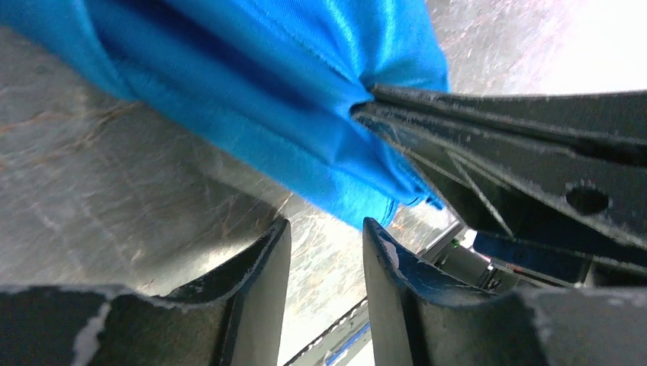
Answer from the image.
The cloth seen at (x=252, y=91) appears at a camera distance of 3.8 inches.
The spot at (x=535, y=83) appears at a camera distance of 17.4 inches.
The z-distance from the camera to the spot at (x=413, y=22) is 4.8 inches.
In camera coordinates, the spot at (x=315, y=29) has a depth of 3.8 inches.
Between the spot at (x=574, y=100) and the spot at (x=371, y=229), the one that comes first in depth is the spot at (x=574, y=100).
Depth comparison of the spot at (x=132, y=115) and the spot at (x=282, y=117): the farther is the spot at (x=282, y=117).
